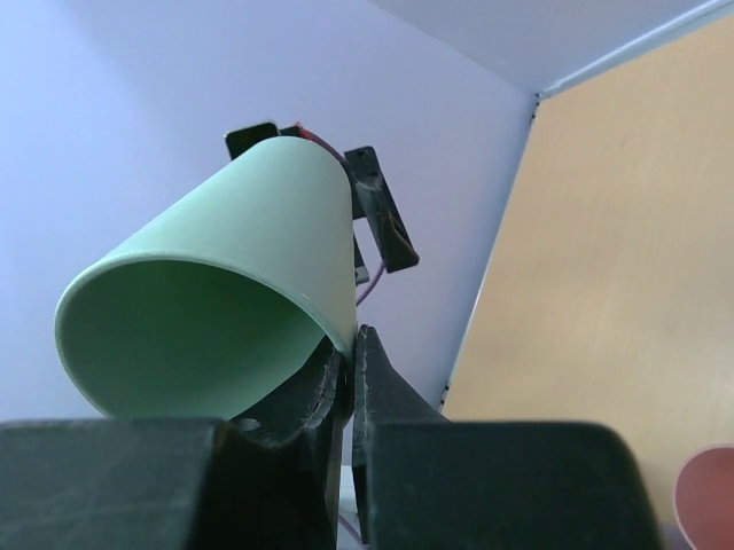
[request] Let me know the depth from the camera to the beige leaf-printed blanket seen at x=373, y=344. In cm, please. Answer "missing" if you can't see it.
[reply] missing
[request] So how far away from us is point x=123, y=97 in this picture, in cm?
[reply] Roughly 70.7 centimetres from the viewpoint.
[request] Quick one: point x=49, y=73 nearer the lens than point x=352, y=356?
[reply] no
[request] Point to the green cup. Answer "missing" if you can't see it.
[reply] x=219, y=298
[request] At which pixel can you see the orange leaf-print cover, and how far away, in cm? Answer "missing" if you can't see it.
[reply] missing
